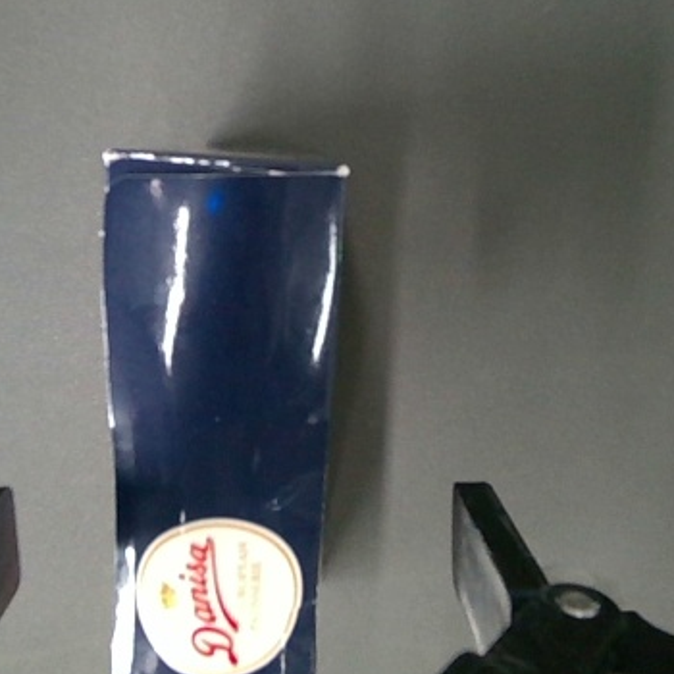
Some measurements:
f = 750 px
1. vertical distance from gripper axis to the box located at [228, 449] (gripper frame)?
Jog 20 mm up.
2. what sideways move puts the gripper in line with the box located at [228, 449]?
Something like 2 mm right.
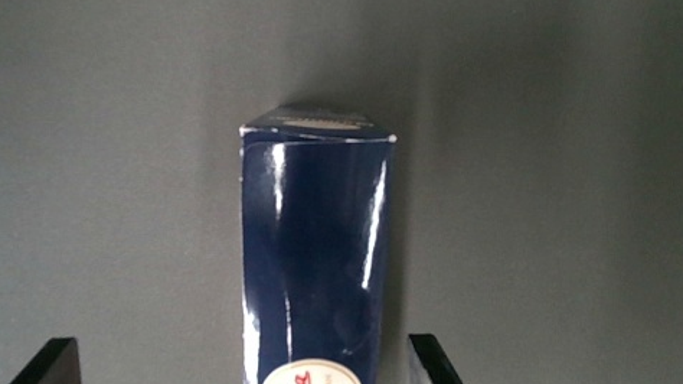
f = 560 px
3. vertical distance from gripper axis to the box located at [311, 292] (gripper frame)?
Jog 17 mm up.
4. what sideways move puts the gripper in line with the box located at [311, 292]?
Something like 21 mm right.
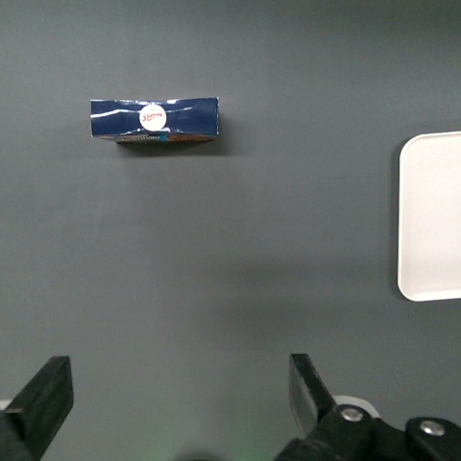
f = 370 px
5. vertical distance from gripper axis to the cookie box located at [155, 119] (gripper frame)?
Jog 142 mm up.
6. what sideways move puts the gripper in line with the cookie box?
Something like 45 mm left.
